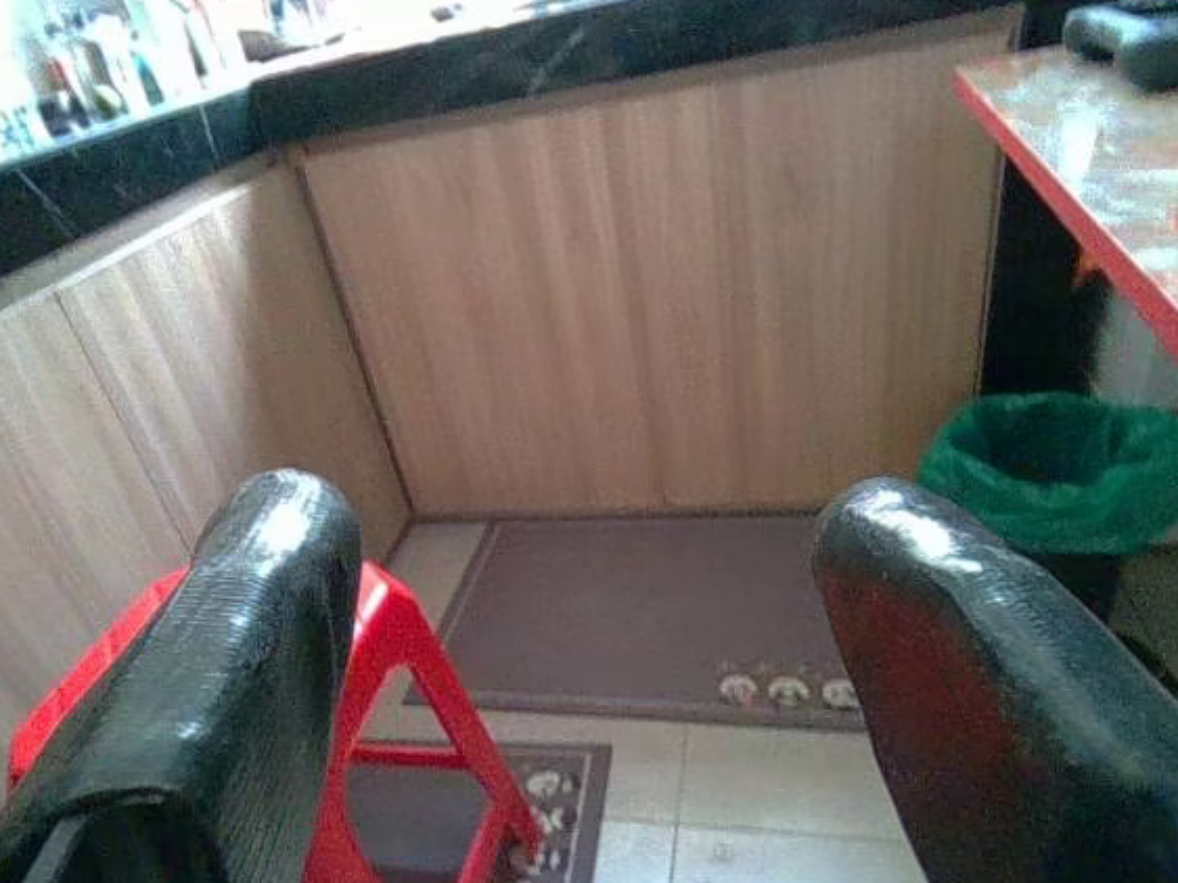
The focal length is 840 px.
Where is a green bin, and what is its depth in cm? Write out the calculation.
Pixel: (1066, 465)
Edges: (982, 397), (1167, 531)
Apparent size = √((1167 − 982)² + (531 − 397)²) = 228 px
Physical size ≈ 25.5 cm
Distance from the camera = focal length × physical size / apparent size = 840 × 25.5 / 228 = 93.9 cm
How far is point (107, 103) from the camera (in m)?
1.055
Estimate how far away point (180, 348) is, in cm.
101.3
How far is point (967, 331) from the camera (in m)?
1.156
